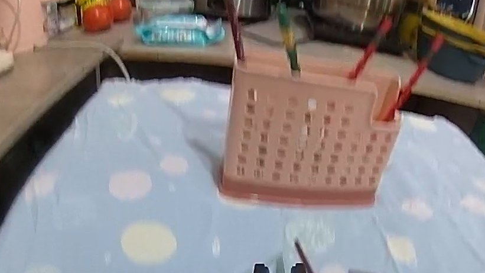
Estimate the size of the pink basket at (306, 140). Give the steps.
Real size: about 15.9 cm
Edge pixels: (304, 205), (321, 60)
Size in pixels = sqrt((321 - 304)^2 + (205 - 60)^2) = 146 px
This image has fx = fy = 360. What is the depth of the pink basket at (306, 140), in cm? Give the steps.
Distance from the camera = focal length * real size / size in pixels = 360 * 15.9 / 146 = 39.2 cm
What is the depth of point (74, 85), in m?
0.534
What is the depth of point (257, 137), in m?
0.355
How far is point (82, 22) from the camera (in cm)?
76.4
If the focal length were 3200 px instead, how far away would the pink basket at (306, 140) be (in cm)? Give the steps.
Distance from the camera = focal length * real size / size in pixels = 3200 * 15.9 / 146 = 348.5 cm
